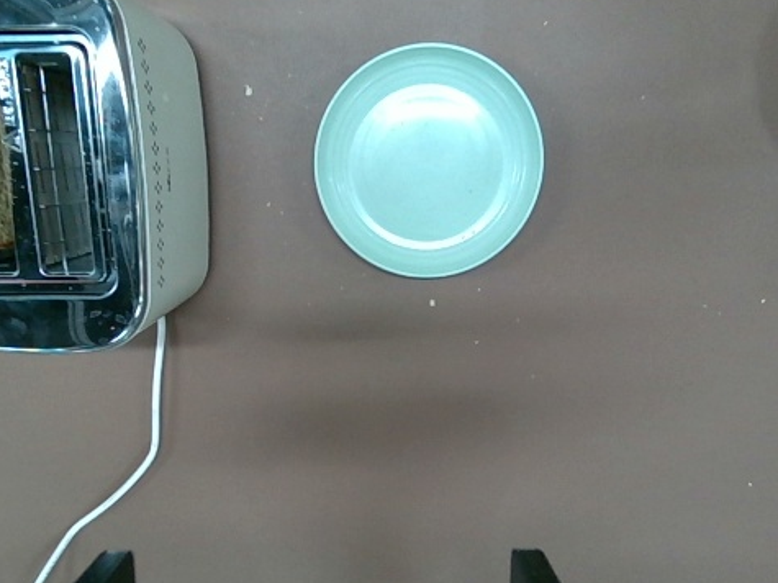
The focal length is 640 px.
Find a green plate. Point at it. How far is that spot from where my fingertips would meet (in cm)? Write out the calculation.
Where the fingertips would meet: at (326, 562), depth: about 16.4 cm
Green plate: at (429, 161), depth: about 56.8 cm
Ahead = object depth - fingertip depth = 56.8 - 16.4 = 40.4 cm
Right of the fingertips: about 6.8 cm
Down from the fingertips: about -20.7 cm
Total distance = sqrt(ahead^2 + right^2 + down^2) = sqrt(40.4^2 + 6.8^2 + (-20.7)^2) = 45.9 cm
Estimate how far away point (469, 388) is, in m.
0.627
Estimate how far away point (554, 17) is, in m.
0.543
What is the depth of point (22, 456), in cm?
65.3
